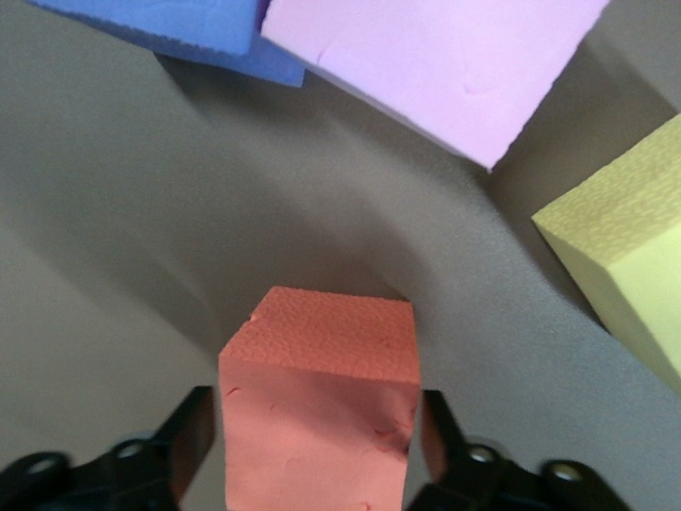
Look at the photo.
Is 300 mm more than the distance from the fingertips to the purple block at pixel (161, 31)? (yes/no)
Yes
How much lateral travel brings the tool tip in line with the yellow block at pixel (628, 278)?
8.1 cm to the right
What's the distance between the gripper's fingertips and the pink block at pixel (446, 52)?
About 13.5 cm
